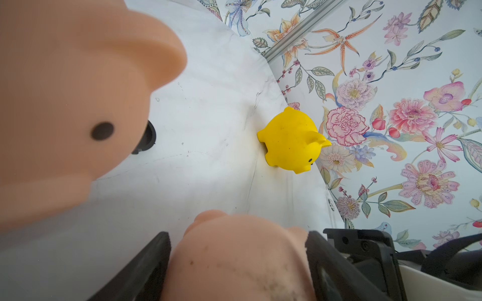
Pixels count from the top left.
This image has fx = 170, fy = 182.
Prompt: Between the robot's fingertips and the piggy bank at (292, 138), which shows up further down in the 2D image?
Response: The robot's fingertips are further down in the 2D image.

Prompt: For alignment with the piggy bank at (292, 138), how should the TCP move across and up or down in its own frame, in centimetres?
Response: Move 9.3 centimetres right and 3.4 centimetres down.

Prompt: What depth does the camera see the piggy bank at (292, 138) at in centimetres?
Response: Its depth is about 29.6 centimetres.

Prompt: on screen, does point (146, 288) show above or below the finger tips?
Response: In the shot, point (146, 288) is below the finger tips.

